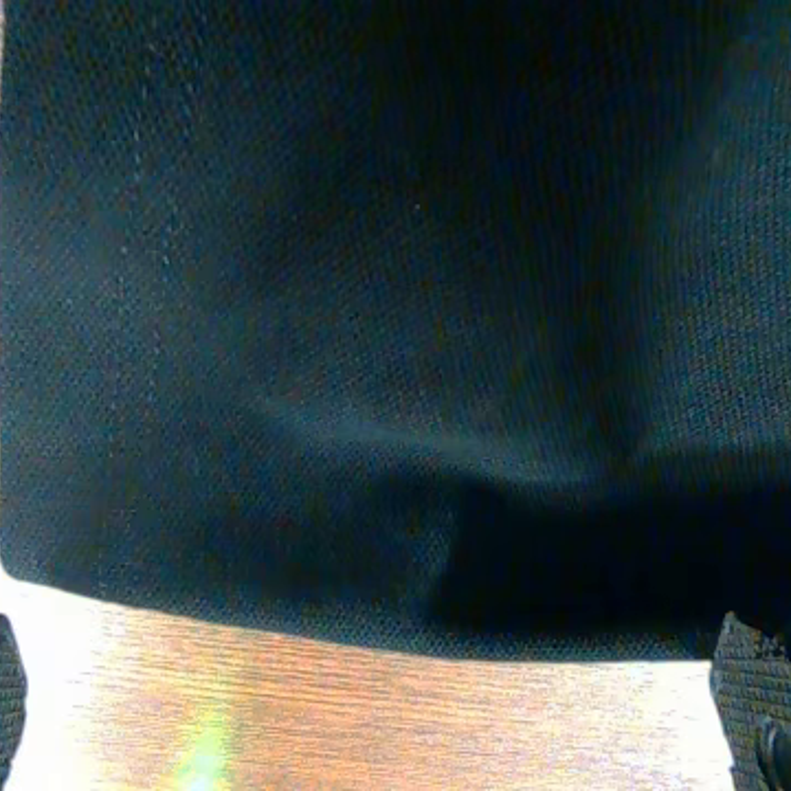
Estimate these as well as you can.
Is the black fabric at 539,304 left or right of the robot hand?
right
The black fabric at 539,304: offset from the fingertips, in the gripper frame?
right by 2.1 cm, then up by 4.4 cm, then forward by 1.4 cm
